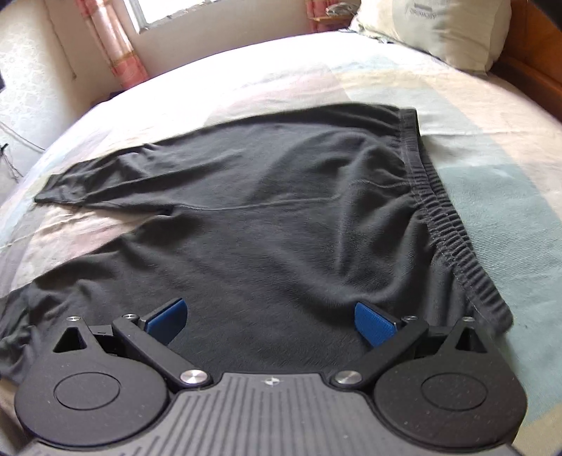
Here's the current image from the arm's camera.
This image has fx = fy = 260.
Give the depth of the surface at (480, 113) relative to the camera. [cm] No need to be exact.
I'd estimate 27 cm.
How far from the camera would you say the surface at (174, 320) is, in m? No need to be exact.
Around 0.11 m.
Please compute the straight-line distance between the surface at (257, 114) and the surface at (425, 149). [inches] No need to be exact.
About 9 in apart.
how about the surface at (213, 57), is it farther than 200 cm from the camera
no
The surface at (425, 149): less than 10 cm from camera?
no
